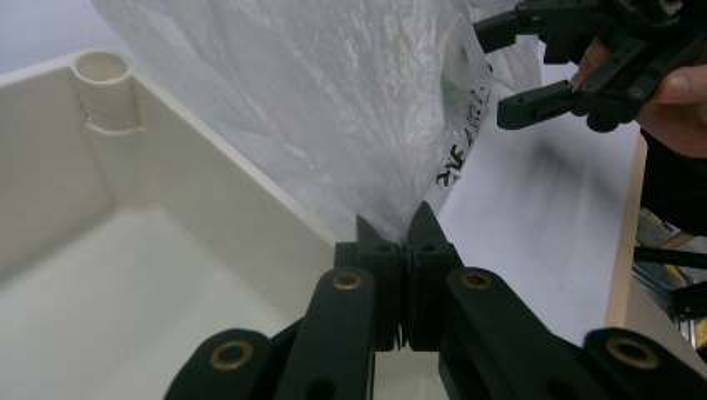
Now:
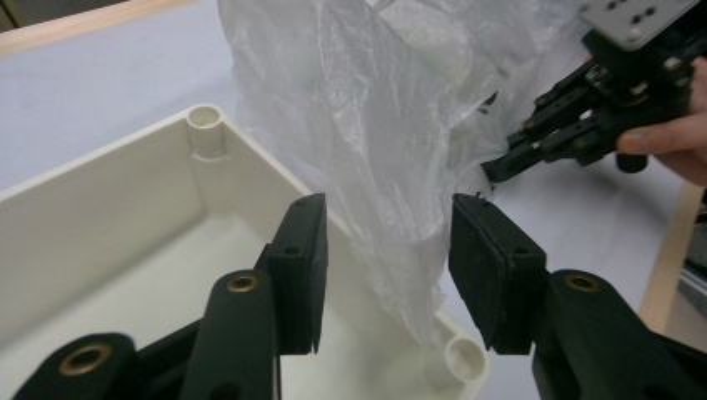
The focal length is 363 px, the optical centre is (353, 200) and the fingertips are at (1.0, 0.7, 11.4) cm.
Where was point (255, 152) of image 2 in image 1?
[184, 122]
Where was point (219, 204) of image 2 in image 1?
[132, 193]
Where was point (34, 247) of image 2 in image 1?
out of view
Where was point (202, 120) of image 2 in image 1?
[98, 73]
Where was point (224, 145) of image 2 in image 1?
[136, 112]
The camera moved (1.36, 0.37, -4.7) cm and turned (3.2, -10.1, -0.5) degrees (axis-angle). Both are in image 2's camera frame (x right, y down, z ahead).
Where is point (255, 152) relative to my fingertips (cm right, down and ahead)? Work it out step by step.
Same point in image 1: (184, 122)
Lens distortion: small
With the camera's turn undone = (184, 122) rotated by (-3.2, 10.1, 0.5) degrees = (258, 146)
Parallax in y = 146 − 152 = -6 px, too small to triangulate
Depth by eye ≈ 18.7 cm
Right of the camera = (x − centre x) × depth / focal length = (255 − 353) × 18.7 / 363 = -5.0 cm
Down from the camera = (y − centre y) × depth / focal length = (152 − 200) × 18.7 / 363 = -2.5 cm
Offset = (right, down, depth) − fingertips = (-5.0, -2.5, 18.7) − (1.0, 0.7, 11.4) = (-6.0, -3.2, 7.3) cm
Between the fingers? no
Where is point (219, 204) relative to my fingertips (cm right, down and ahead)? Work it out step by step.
Same point in image 1: (132, 193)
Lens distortion: small
With the camera's turn undone = (132, 193) rotated by (-3.2, 10.1, 0.5) degrees = (212, 212)
Parallax in y = 212 − 204 = 8 px, too small to triangulate
Depth by eye ≈ 23.9 cm
Right of the camera = (x − centre x) × depth / focal length = (219 − 353) × 23.9 / 363 = -8.8 cm
Down from the camera = (y − centre y) × depth / focal length = (204 − 200) × 23.9 / 363 = 0.3 cm
Offset = (right, down, depth) − fingertips = (-8.8, 0.3, 23.9) − (1.0, 0.7, 11.4) = (-9.8, -0.4, 12.5) cm
Between the fingers? no
